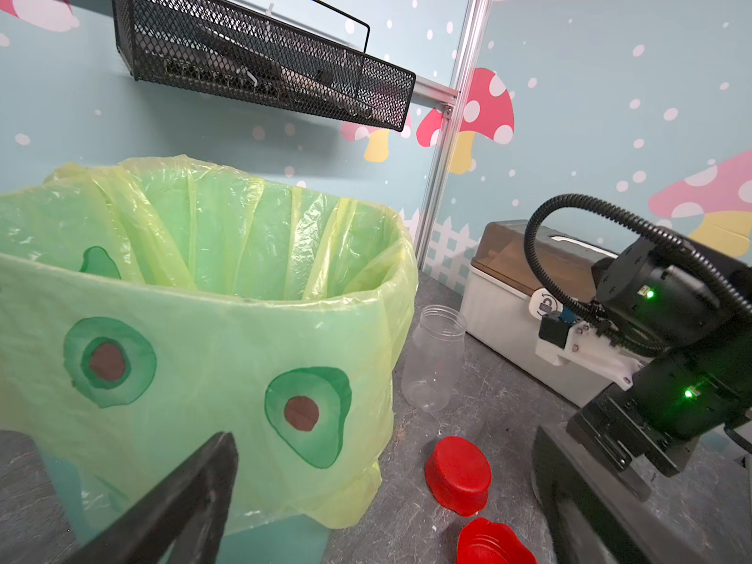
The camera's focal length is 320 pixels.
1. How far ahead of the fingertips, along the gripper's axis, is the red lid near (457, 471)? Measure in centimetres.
15.0 cm
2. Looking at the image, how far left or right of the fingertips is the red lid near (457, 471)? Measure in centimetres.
right: 8.1 cm
